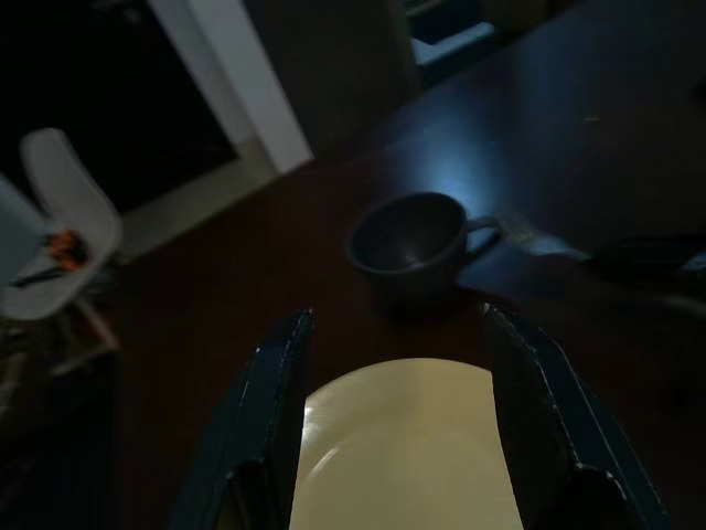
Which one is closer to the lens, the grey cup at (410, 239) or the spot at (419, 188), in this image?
grey cup at (410, 239)
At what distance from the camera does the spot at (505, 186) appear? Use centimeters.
43.1
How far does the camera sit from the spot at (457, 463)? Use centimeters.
26.0
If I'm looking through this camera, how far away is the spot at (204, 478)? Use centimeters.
6.2
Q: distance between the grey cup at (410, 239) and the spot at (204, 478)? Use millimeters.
319
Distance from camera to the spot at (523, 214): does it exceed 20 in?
no
